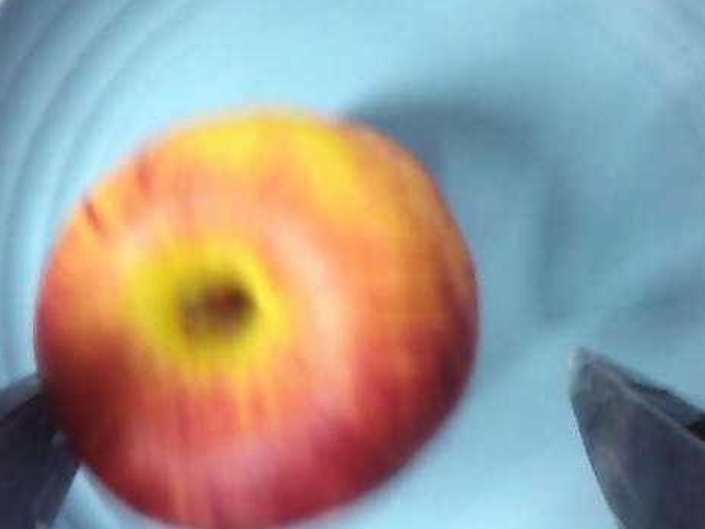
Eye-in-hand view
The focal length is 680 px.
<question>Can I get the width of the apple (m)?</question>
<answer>In reality, the apple is 0.062 meters wide.</answer>
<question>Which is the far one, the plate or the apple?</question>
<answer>Seen from the camera, of the plate and the apple the further one is the plate.</answer>
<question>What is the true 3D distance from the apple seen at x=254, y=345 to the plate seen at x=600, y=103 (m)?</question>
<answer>The actual distance between the apple and the plate is close to 0.096 meters.</answer>
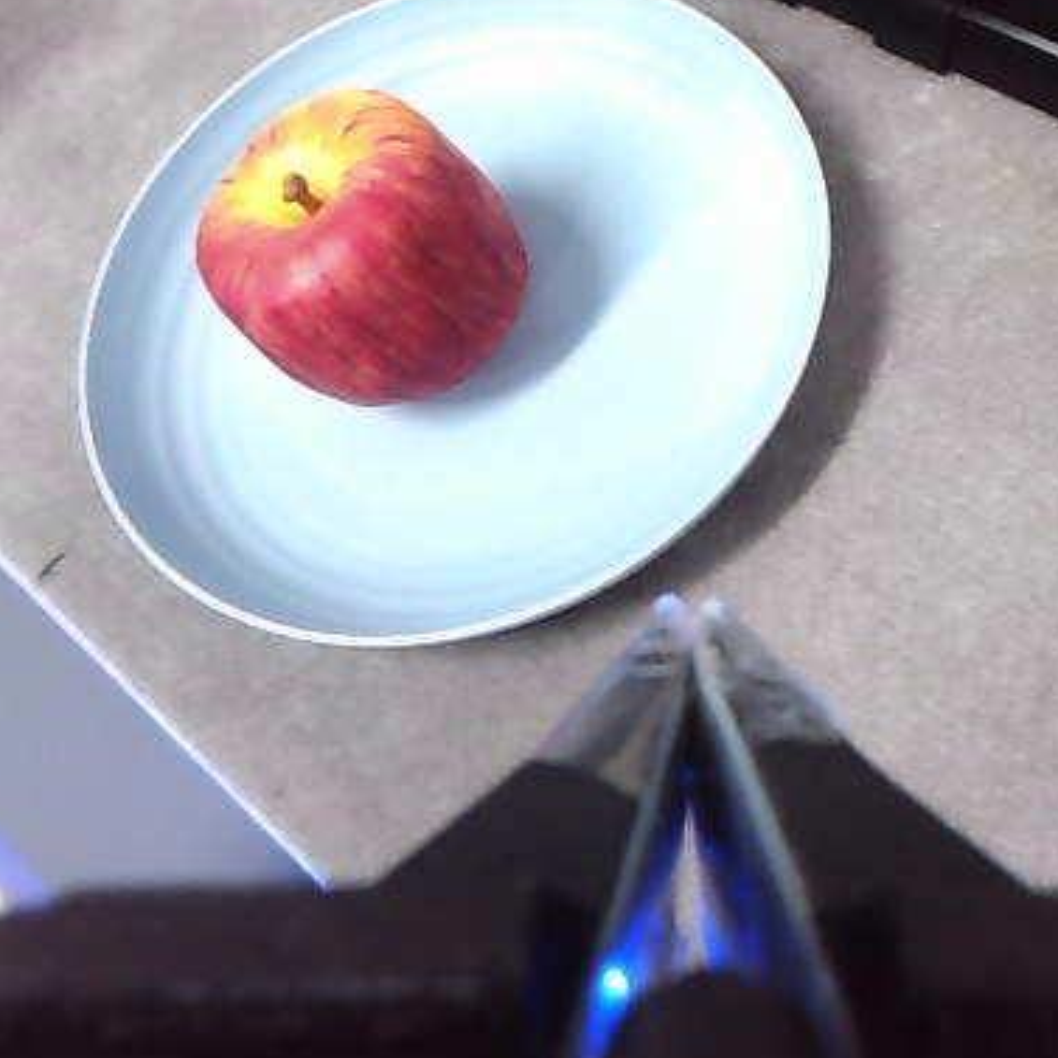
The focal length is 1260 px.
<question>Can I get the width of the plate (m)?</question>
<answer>In reality, the plate is 0.197 meters wide.</answer>
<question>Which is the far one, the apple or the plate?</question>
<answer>Seen from the camera, of the apple and the plate the further one is the plate.</answer>
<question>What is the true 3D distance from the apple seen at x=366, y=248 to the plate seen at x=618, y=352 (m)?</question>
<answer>The actual distance between the apple and the plate is close to 0.074 meters.</answer>
